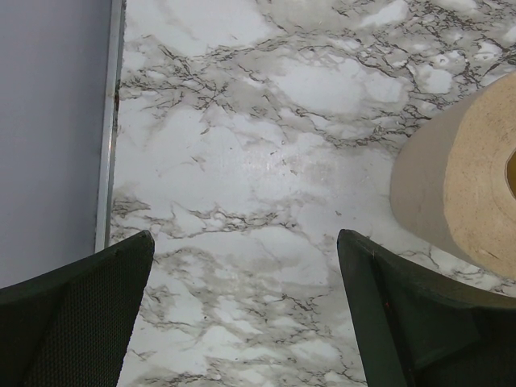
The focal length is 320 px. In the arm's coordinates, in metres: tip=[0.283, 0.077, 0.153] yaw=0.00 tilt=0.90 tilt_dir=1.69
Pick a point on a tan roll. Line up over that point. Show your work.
Tan roll: pixel (454, 179)
Going straight down, the gripper lands at: (274, 221)
Error right in the image ~ 0.106 m
Error up in the image ~ 0.028 m
Image right, in the arm's axes = (cos(yaw), sin(yaw)) = (cos(0.00), sin(0.00)) = (1.000, 0.000)
Image up, in the arm's axes = (-sin(yaw), cos(yaw)) = (0.000, 1.000)
Move = error right * image right + error up * image up = 0.106 * (1.000, 0.000) + 0.028 * (0.000, 1.000) = (0.106, 0.028) m
Target = tip + move = (0.283, 0.077) + (0.106, 0.028) = (0.389, 0.105) m
Length of the move = sqrt(0.106**2 + 0.028**2) = 0.110 m
Lined up already (within 0.02 m)? 0.110 >= 0.02, so no
